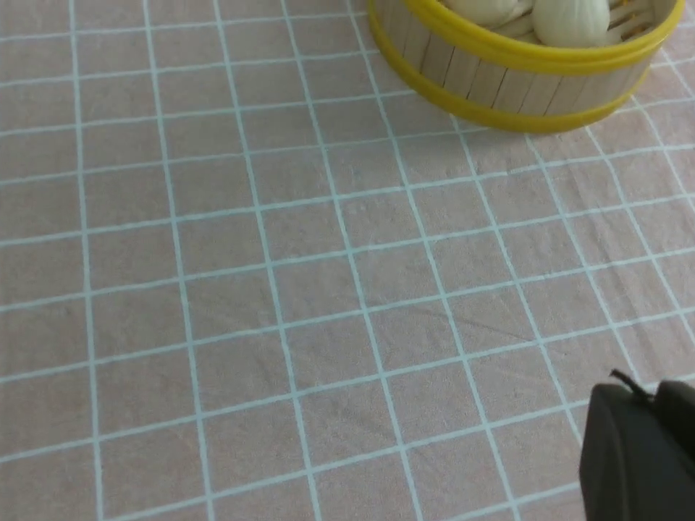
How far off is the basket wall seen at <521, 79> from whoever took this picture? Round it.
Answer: about 42 centimetres
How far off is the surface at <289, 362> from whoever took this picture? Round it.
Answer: about 35 centimetres
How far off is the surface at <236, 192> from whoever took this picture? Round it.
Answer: about 40 centimetres
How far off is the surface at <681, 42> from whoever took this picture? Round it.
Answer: about 53 centimetres
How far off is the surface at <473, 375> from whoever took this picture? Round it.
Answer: about 36 centimetres
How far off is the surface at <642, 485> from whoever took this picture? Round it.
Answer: about 8 centimetres
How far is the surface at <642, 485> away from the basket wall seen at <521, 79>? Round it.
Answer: about 37 centimetres
